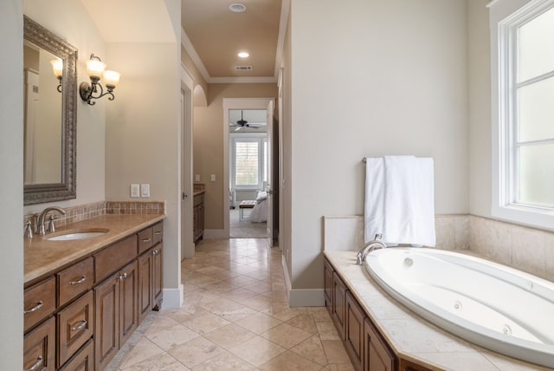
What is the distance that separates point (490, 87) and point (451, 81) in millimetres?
373

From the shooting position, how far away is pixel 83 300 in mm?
1560

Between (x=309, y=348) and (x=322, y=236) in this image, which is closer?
(x=309, y=348)

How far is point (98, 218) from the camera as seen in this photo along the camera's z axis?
2543 millimetres

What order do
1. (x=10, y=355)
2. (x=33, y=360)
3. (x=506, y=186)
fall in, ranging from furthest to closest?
(x=506, y=186)
(x=33, y=360)
(x=10, y=355)

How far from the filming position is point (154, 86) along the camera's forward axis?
278 cm

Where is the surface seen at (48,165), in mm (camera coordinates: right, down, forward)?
(-1475, -132, 2053)

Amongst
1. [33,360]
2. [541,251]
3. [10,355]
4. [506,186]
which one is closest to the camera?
[10,355]

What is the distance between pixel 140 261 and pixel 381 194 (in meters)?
1.97

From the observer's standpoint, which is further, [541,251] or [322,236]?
[322,236]

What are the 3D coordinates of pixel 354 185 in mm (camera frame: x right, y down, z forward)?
(683, 4, 2797)

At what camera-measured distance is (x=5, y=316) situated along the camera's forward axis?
0.81 meters

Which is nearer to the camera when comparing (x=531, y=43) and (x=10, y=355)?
(x=10, y=355)

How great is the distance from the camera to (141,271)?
2301mm

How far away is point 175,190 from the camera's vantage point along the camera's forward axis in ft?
9.18

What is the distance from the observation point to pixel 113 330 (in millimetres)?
1888

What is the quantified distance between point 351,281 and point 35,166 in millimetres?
2047

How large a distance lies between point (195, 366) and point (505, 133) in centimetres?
271

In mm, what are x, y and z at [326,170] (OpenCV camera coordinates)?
(438, -133, 2795)

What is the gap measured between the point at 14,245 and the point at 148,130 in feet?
6.82

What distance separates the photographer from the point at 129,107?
2766 millimetres

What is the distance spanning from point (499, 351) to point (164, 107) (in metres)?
2.73

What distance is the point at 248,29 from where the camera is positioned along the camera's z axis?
382 centimetres
